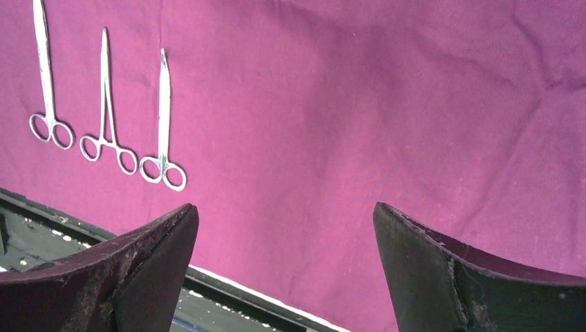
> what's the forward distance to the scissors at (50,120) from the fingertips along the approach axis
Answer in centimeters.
16.3cm
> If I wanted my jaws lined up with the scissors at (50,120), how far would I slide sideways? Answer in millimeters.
Left: 257mm
